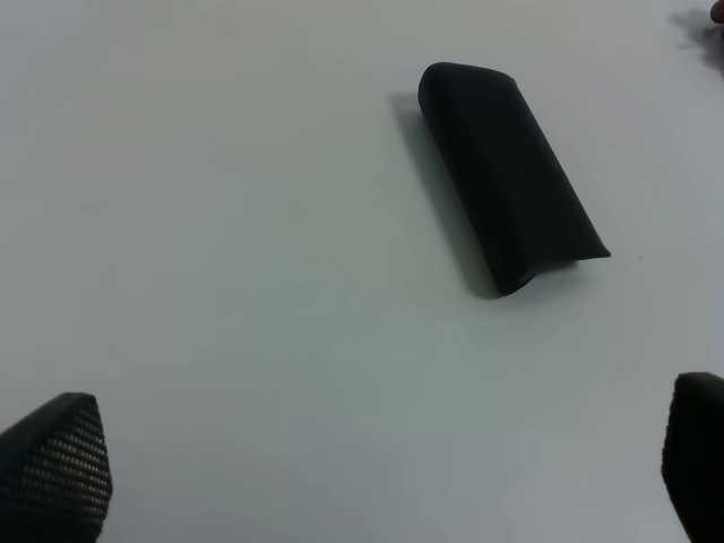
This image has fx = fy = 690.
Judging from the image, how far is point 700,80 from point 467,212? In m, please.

0.246 m

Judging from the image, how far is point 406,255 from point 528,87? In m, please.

0.185 m

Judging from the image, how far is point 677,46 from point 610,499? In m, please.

0.384 m

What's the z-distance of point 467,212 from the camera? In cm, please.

44.4 cm

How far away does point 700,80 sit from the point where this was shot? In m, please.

0.543 m

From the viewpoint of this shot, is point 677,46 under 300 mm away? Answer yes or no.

no

